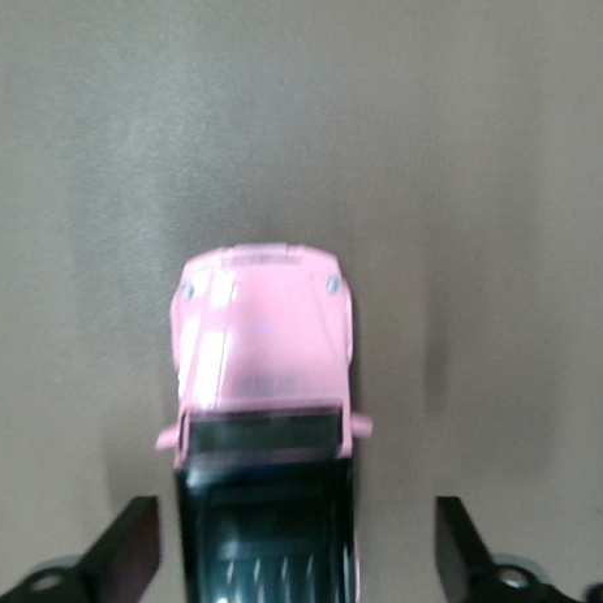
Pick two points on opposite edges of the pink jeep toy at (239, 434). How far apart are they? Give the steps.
Actual size ≈ 6.6 cm
Edge pixels: (162, 434), (369, 434)
Apparent size = 369 - 162 = 207 px
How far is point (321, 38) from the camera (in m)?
0.15
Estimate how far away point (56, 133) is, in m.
0.15
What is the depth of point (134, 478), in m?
0.16
